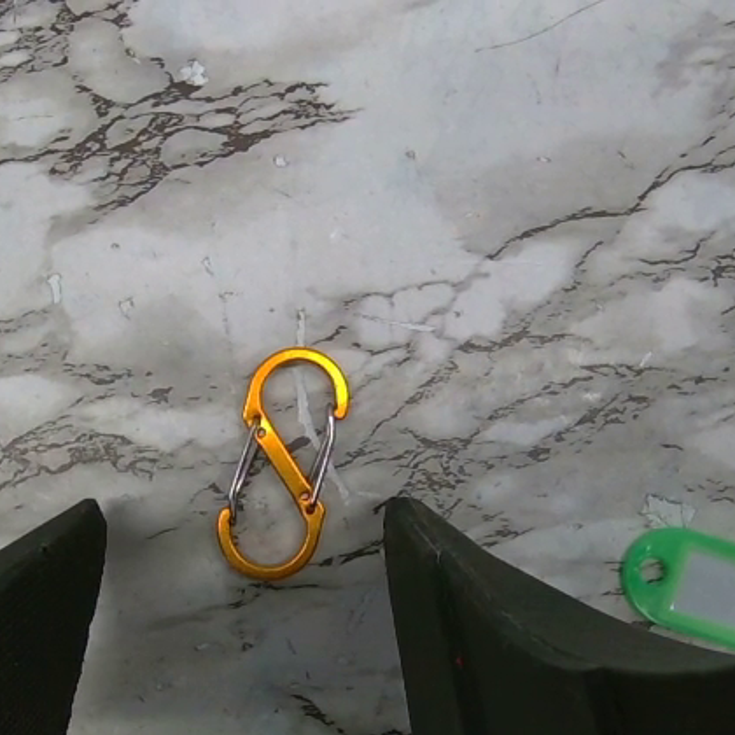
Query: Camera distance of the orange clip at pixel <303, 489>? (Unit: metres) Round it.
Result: Roughly 0.15 m from the viewpoint.
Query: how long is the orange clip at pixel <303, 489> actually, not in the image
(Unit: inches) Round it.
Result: 2 in, roughly.
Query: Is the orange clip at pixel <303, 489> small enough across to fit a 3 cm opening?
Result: Yes.
